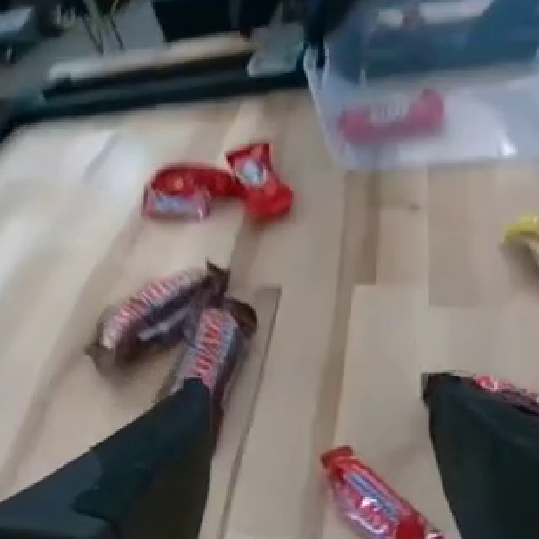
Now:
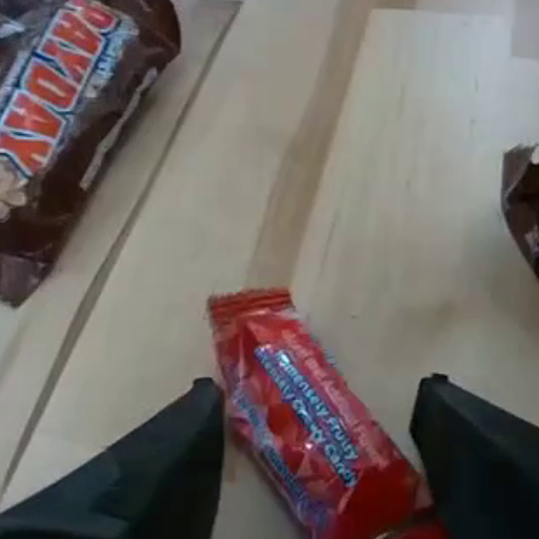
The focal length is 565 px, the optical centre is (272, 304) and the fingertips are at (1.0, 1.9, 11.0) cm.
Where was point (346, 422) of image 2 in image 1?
[390, 498]
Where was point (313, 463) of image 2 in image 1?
[379, 517]
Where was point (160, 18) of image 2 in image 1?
[246, 313]
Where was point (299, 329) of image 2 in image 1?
[359, 463]
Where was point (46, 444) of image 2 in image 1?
[238, 538]
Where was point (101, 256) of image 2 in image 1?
[237, 442]
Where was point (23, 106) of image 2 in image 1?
[191, 373]
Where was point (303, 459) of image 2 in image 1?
[374, 517]
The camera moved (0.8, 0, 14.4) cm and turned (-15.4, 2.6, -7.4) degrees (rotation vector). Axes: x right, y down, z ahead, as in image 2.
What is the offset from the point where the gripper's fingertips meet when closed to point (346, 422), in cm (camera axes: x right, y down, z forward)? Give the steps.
Same point in image 1: (390, 498)
Lens distortion: small
Without the rotation = (390, 498) rotated by (15.4, -2.6, 7.4) degrees = (343, 350)
Parallax in y = 350 - 422 = -72 px
Pixels from centre = 350 - 304 = 46 px
Depth = (focal length * move down - pixels from centre * move ahead) / parallax = (565 * 0 - 46 * 14.4) / (-72) = (0 - 662.4) / (-72) = -662.4 / (-72) = 9.2 cm
Right of the camera = (x - centre x) * depth / focal length = (346 - 272) * 9.2 / 565 = 1.2 cm
Down from the camera = (y - centre y) * depth / focal length = (422 - 304) * 9.2 / 565 = 1.9 cm
Offset = (right, down, depth) - fingertips = (1.2, 1.9, 9.2) - (1.0, 1.9, 11.0) = (0.2, 0.0, -1.8) cm
Would the fingertips close on that exact spot? yes
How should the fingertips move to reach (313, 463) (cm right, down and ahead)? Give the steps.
Same point in image 1: (379, 517)
Lens distortion: small
Without the rotation = (379, 517) rotated by (15.4, -2.6, 7.4) degrees = (330, 365)
Parallax in y = 365 - 463 = -98 px
Pixels from centre = 365 - 304 = 61 px
Depth = (focal length * move down - pixels from centre * move ahead) / parallax = (565 * 0 - 61 * 14.4) / (-98) = (0 - 878.4) / (-98) = -878.4 / (-98) = 9.0 cm
Right of the camera = (x - centre x) * depth / focal length = (313 - 272) * 9.0 / 565 = 0.7 cm
Down from the camera = (y - centre y) * depth / focal length = (463 - 304) * 9.0 / 565 = 2.5 cm
Offset = (right, down, depth) - fingertips = (0.7, 2.5, 9.0) - (1.0, 1.9, 11.0) = (-0.3, 0.6, -2.0) cm
Would the fingertips close on that exact spot? yes
